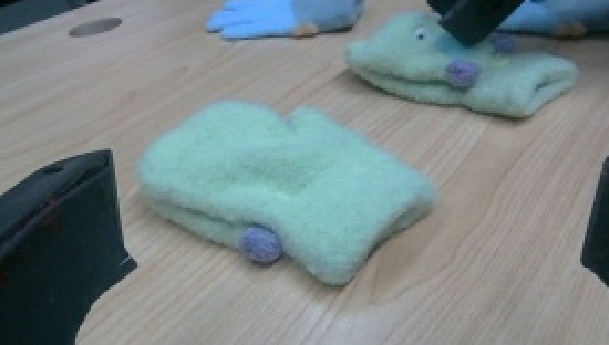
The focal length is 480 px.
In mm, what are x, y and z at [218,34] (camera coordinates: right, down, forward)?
(-71, -114, 392)

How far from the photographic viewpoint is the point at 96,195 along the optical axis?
0.268ft

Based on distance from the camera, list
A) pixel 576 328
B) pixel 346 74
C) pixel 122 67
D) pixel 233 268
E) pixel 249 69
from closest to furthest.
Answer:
pixel 576 328 → pixel 233 268 → pixel 346 74 → pixel 249 69 → pixel 122 67

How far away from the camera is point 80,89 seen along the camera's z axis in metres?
0.34

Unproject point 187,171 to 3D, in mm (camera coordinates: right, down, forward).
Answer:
(-47, -1, 195)

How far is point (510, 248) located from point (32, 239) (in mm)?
156

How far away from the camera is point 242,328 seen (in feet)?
0.52

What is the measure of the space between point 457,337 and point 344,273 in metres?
0.04

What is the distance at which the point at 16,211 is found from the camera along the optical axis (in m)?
0.07

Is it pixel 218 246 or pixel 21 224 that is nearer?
pixel 21 224

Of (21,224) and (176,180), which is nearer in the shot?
(21,224)

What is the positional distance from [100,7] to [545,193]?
485 mm

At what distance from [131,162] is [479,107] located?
18.1 cm

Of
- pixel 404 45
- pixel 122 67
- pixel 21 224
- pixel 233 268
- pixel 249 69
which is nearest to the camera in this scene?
pixel 21 224

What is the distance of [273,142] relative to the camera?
0.21 meters

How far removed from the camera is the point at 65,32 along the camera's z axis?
17.71 inches

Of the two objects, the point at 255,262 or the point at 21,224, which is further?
the point at 255,262

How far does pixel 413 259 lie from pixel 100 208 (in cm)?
12.0

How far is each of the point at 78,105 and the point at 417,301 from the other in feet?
0.84

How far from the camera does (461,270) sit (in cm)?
16.8

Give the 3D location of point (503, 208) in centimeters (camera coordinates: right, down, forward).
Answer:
(7.9, 1.4, 19.0)

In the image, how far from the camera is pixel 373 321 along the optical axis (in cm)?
15.5

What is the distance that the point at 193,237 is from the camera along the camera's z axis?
0.648 ft
